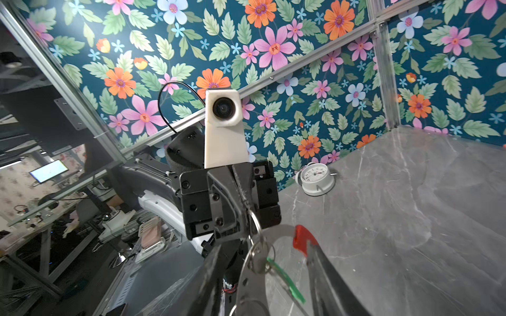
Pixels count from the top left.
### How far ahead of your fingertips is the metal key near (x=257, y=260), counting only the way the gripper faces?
0.005 meters

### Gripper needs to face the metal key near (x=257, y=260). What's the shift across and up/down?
0.004 meters left; 0.013 meters down

